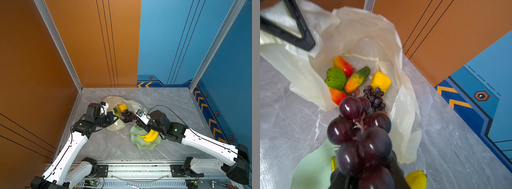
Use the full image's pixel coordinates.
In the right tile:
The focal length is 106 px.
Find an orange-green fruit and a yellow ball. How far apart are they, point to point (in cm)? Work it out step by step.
Orange-green fruit: at (356, 79), depth ≈ 36.8 cm
Yellow ball: at (380, 80), depth ≈ 37.7 cm
Gap across the image ≈ 8.1 cm
Depth gap = 37.7 - 36.8 = 0.9 cm
Distance = sqrt(gap across the image^2 + depth gap^2) = sqrt(8.1^2 + 0.9^2) = 8.1 cm
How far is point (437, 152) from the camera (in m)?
0.377
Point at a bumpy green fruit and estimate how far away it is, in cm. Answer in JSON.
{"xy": [335, 78], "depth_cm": 32.8}
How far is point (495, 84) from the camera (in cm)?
39.9
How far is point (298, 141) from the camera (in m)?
0.274
